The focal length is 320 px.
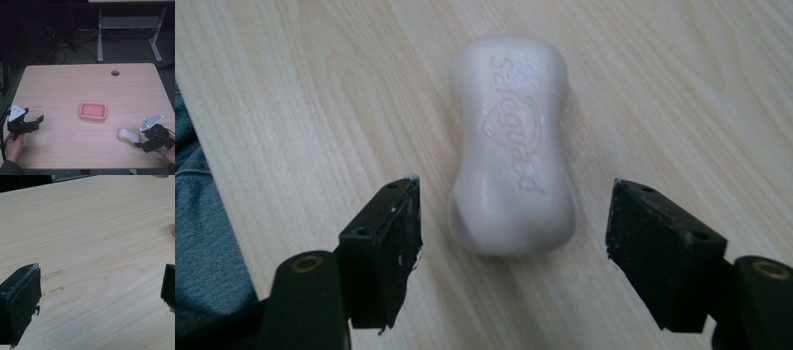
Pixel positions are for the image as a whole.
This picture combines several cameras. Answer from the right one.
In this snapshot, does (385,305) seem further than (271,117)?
No

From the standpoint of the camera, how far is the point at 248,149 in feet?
0.48

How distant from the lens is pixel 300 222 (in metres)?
0.14

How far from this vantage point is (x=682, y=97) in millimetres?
165

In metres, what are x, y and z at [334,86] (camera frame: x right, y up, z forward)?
(-0.073, 0.043, 0.154)

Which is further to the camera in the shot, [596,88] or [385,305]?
[596,88]

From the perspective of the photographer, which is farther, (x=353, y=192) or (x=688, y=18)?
(x=688, y=18)

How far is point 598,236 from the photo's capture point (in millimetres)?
146

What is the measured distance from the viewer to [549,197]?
0.12m

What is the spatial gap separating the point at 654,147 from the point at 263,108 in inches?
7.55

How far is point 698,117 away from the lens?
163mm

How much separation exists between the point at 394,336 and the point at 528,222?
7.5 centimetres

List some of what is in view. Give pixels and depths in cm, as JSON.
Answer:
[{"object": "soap", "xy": [512, 146], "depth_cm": 12.0}, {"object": "grey sleeve", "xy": [204, 241], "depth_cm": 21.1}]

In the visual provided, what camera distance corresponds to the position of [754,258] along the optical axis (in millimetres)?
65

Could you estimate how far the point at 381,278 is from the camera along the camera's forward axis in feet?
0.22

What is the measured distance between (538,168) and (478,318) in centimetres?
7.0

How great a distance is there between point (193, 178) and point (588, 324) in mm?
267

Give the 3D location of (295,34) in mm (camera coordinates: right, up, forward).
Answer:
(-95, 71, 159)
